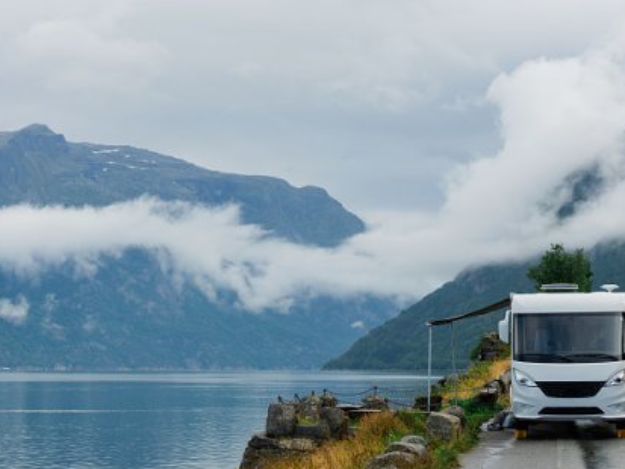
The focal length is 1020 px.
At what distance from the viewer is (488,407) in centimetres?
3108

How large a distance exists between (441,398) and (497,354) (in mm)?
28009

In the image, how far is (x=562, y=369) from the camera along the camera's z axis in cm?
2211

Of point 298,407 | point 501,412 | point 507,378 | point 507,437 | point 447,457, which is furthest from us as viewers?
point 298,407

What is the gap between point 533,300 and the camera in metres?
23.3

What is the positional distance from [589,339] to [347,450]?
5.92 m

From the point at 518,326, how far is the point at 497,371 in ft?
79.4

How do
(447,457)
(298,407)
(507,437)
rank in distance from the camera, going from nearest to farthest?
(447,457), (507,437), (298,407)

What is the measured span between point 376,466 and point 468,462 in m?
4.44

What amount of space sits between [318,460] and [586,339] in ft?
23.8

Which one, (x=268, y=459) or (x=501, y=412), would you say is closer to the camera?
(x=501, y=412)

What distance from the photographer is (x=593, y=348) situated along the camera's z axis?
22.4m

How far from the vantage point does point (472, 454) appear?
69.0ft

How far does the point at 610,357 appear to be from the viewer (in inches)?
877

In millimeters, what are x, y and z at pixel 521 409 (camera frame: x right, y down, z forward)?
(4656, 3900, 22565)

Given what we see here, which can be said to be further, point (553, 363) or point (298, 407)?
point (298, 407)

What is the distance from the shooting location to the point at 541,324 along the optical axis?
22.9m

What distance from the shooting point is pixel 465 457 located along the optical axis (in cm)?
2051

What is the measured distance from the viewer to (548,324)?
22880 mm

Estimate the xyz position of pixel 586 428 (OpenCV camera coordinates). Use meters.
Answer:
(7.11, 5.05, 26.21)

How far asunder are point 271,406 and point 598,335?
21.0 metres

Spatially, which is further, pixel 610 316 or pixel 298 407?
pixel 298 407

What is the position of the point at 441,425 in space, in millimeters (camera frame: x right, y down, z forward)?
(2829, 4213, 22321)
